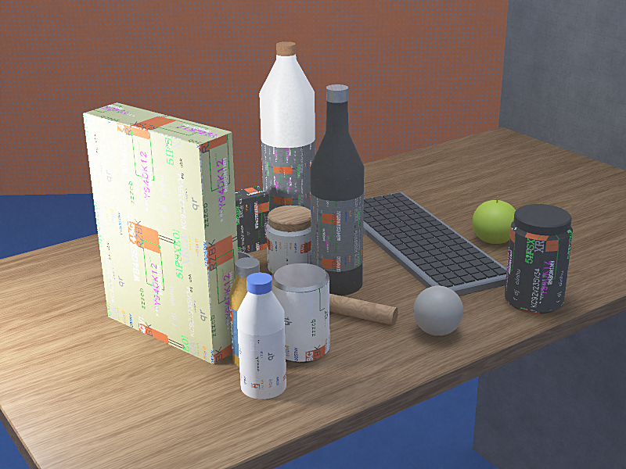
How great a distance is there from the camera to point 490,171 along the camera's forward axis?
176.2 cm

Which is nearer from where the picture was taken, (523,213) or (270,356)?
(270,356)

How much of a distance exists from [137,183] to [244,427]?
12.94 inches

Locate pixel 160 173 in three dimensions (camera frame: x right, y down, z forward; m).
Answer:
(-0.184, -0.074, 1.091)

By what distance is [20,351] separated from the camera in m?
1.193

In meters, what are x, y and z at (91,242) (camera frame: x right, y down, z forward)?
(-0.364, 0.014, 1.491)

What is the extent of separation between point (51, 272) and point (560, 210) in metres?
0.765

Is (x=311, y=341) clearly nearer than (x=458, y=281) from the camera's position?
Yes

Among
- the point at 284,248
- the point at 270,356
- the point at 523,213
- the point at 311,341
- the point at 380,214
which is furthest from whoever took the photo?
the point at 380,214

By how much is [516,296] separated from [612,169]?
622 mm

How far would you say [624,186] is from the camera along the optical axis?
1.686 m

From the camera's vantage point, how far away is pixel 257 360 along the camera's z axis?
106.7cm

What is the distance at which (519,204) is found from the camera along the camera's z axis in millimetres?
1615

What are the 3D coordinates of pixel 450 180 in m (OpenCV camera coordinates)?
(0.261, -0.102, 1.720)

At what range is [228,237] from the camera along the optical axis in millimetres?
1117

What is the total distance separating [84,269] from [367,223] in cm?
46.4

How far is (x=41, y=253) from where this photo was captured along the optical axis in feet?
4.777

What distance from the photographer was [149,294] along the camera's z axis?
3.906ft

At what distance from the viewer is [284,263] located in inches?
53.18

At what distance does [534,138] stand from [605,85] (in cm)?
22.2

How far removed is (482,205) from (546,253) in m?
0.252

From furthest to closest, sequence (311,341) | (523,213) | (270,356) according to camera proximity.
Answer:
(523,213), (311,341), (270,356)
